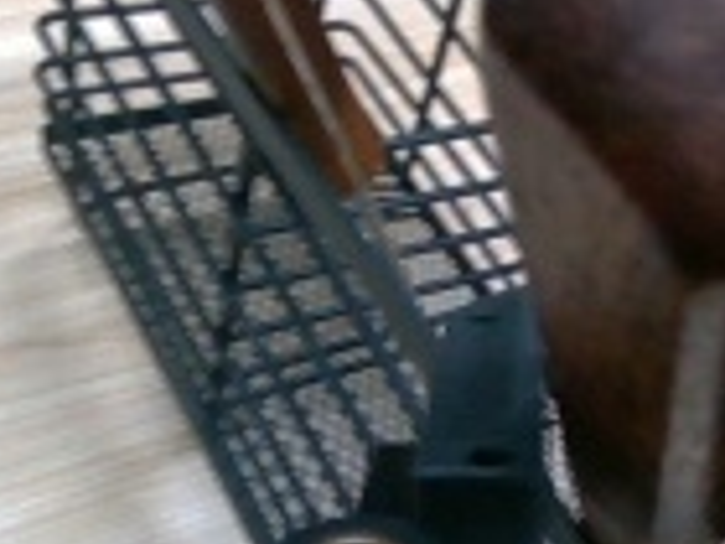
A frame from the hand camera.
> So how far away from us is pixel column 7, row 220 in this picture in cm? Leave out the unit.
29.9
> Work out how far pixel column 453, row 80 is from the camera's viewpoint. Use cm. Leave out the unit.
37.0
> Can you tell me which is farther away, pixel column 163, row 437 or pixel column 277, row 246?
pixel column 277, row 246
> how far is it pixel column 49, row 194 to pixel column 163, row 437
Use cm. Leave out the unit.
8.1
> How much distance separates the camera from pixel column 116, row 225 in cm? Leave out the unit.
28.8
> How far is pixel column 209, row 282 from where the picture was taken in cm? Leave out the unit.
29.4
